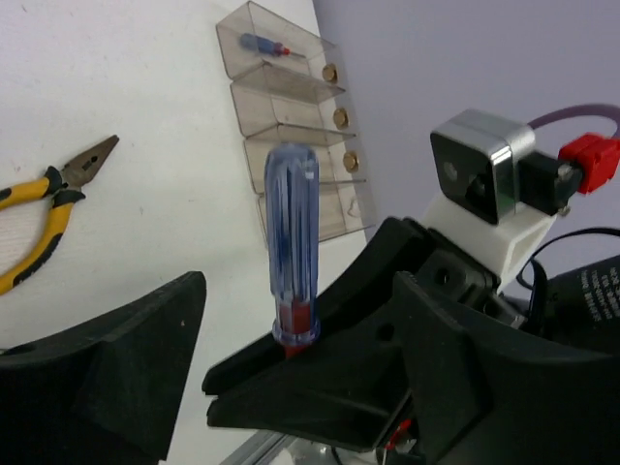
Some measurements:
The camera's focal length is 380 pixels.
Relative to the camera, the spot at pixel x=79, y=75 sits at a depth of 33.1 centimetres.
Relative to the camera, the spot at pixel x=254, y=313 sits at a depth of 46.2 centimetres.
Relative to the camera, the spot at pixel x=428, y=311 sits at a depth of 10.2 centimetres.
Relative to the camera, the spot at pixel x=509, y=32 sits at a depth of 61.4 centimetres.
